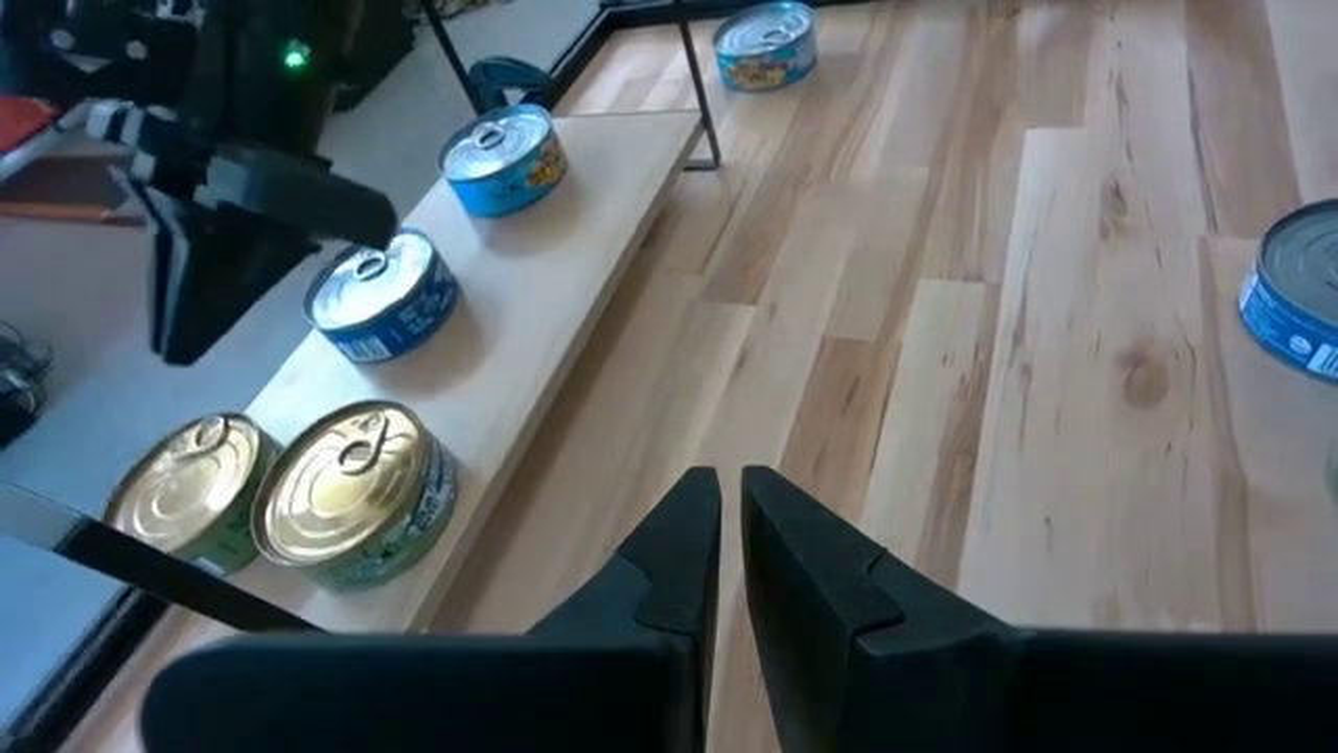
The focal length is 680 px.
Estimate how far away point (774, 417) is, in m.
0.353
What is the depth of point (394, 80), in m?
3.249
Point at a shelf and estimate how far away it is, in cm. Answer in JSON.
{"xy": [532, 304], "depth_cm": 39.8}
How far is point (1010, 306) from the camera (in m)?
0.354
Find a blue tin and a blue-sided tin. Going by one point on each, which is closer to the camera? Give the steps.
Blue tin: pixel (385, 293), depth: about 38.6 cm
Blue-sided tin: pixel (1295, 293), depth: about 28.0 cm
Compare the depths: 28.0 < 38.6
Closer: blue-sided tin
